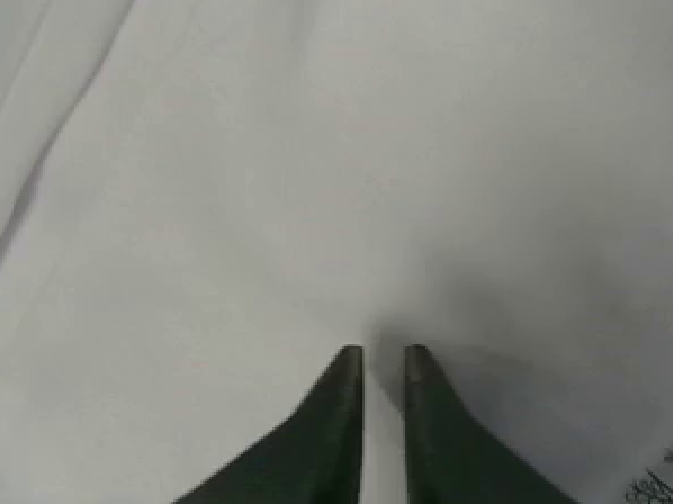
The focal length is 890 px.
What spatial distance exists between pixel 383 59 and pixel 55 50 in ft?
0.27

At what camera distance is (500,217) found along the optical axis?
0.452 feet

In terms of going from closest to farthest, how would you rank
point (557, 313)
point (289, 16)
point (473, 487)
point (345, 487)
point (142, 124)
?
point (473, 487) < point (345, 487) < point (557, 313) < point (289, 16) < point (142, 124)

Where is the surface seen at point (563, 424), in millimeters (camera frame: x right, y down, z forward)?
(36, 28, 140)

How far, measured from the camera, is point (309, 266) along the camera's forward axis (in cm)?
16.1

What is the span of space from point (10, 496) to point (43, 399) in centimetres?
3.1

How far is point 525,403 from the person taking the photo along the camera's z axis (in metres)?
0.14

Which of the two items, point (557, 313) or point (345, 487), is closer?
point (345, 487)

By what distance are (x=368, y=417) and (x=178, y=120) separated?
0.222 ft

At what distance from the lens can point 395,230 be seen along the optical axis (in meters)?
0.15

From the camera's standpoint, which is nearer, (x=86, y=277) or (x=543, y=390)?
(x=543, y=390)

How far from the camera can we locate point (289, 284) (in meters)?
0.17

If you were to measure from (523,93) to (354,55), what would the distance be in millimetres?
31

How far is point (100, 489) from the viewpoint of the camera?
202 mm

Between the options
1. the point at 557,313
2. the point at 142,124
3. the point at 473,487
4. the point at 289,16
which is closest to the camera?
the point at 473,487

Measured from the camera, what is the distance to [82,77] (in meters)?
0.19

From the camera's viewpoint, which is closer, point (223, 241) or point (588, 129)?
point (588, 129)

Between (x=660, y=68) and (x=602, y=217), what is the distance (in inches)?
0.90

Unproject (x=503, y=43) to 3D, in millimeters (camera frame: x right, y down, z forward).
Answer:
(26, -32, 135)

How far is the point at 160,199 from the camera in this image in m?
0.18

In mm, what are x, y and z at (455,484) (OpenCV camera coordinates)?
(12, 23, 87)

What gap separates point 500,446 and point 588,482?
0.05 m

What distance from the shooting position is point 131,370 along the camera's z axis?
191 millimetres
